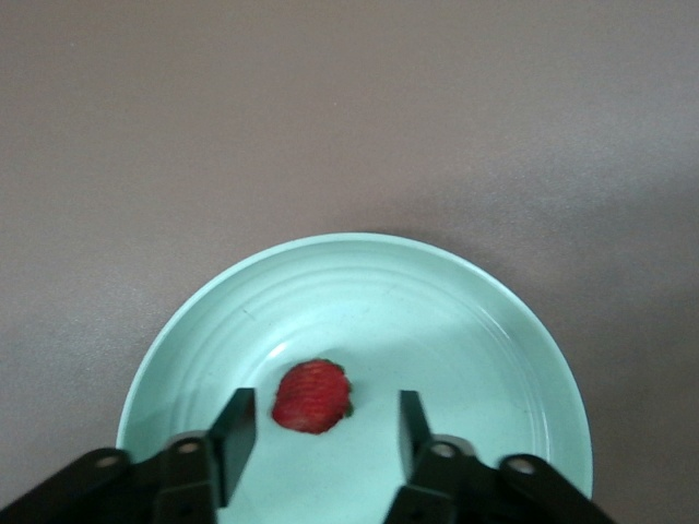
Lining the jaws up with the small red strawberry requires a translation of 0.5 cm left and 1.0 cm up.
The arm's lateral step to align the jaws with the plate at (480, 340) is 6.8 cm right.
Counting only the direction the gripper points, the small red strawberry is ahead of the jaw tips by 0.5 cm.
